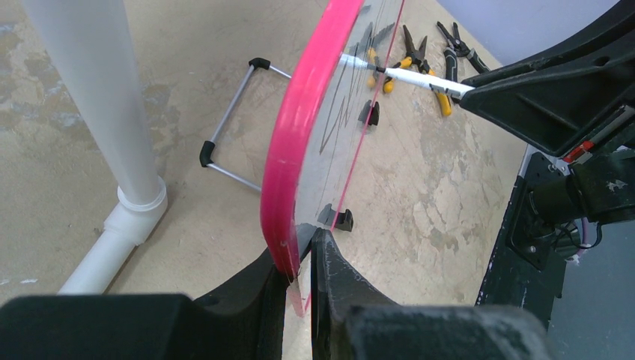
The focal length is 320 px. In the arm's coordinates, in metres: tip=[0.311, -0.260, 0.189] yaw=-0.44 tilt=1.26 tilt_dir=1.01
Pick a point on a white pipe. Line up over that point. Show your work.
White pipe: pixel (80, 25)
Spot straight below the gripper: (246, 276)
Offset right in the image ≈ -0.088 m
Offset up in the image ≈ 0.045 m
Image right, in the arm's axes = (cos(yaw), sin(yaw)) = (cos(-0.44), sin(-0.44)) = (0.905, -0.426)
Image up, in the arm's axes = (-sin(yaw), cos(yaw)) = (0.426, 0.905)
Move = offset right × image right + offset up × image up = -0.088 × (0.905, -0.426) + 0.045 × (0.426, 0.905) = (-0.060, 0.078) m
New position = tip + move = (0.311, -0.260) + (-0.060, 0.078) = (0.251, -0.182) m
Length of the move = √((-0.060)² + 0.078²) = 0.098 m
Lined up already (within 0.02 m)? 0.098 ≥ 0.02, so no
